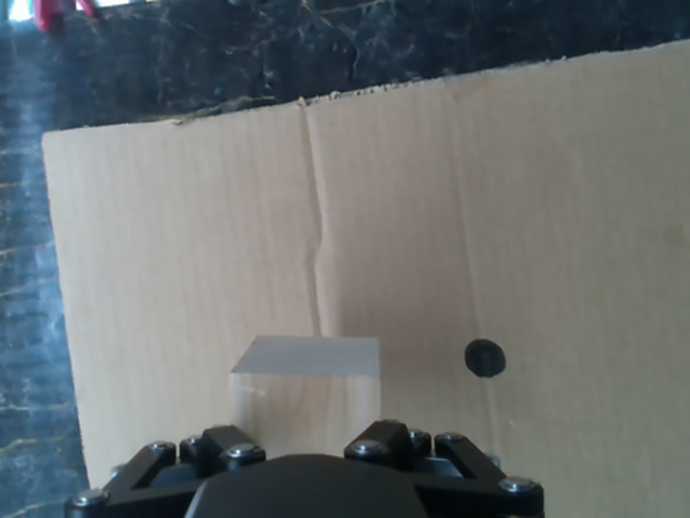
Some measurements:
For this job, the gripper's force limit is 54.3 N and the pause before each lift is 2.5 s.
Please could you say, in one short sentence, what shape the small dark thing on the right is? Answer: It is roughly round.
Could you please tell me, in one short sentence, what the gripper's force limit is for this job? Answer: The gripper's force limit is 54.3 N.
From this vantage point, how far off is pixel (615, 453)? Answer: 14.5 inches
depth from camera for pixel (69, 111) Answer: 14.2 inches
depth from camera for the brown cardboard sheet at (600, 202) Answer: 14.3 inches
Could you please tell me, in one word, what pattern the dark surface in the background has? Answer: Marbled
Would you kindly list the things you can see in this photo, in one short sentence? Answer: I can see a black gripper, a pale block, a sheet of brown cardboard, a small black spot, a dark veined surface and part of something pink.
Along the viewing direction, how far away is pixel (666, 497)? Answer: 14.6 inches
